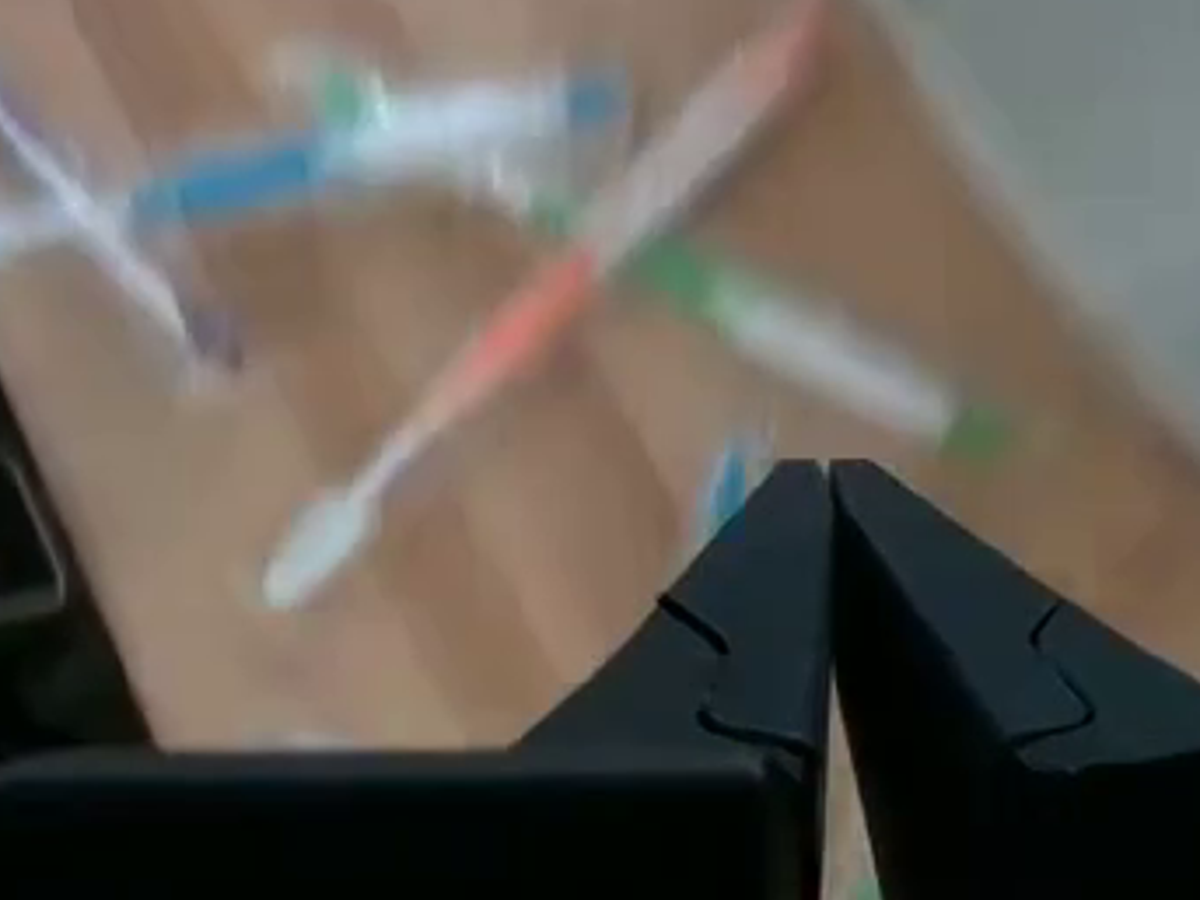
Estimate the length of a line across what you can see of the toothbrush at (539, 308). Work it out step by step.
Actual span ≈ 18.9 cm
Opposite edges: (263, 595), (820, 18)
Apparent span = √((820 - 263)² + (595 - 18)²) = 802 px
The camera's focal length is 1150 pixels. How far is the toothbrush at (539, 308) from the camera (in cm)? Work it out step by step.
Depth = focal length × actual span / apparent span = 1150 × 18.9 / 802 = 27.1 cm
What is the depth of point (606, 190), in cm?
27.1
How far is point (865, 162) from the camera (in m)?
0.261
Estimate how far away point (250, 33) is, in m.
0.298
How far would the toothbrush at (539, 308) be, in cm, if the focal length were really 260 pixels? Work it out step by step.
Depth = focal length × actual span / apparent span = 260 × 18.9 / 802 = 6.1 cm
